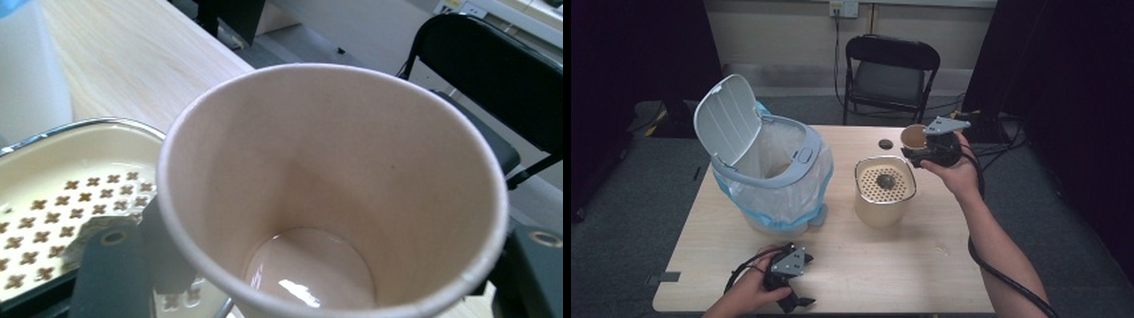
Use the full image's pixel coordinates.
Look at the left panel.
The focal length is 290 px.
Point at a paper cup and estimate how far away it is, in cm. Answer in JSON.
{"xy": [332, 192], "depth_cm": 14.8}
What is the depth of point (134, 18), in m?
0.498
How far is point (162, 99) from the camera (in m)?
0.387
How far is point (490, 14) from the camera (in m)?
1.078
